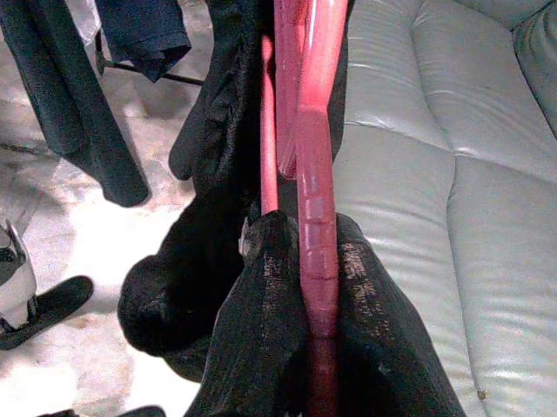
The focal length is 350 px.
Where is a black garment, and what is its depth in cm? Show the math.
Position in the image: (76, 119)
Edges: (38, 116), (100, 88)
Size in pixels = √((100 − 38)² + (116 − 88)²) = 68 px
Physical size ≈ 10.3 cm
Depth = focal length × physical size / size in pixels = 350 × 10.3 / 68 = 53.0 cm
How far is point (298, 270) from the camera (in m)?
0.067
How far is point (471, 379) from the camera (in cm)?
38.1
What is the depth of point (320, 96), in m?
0.066
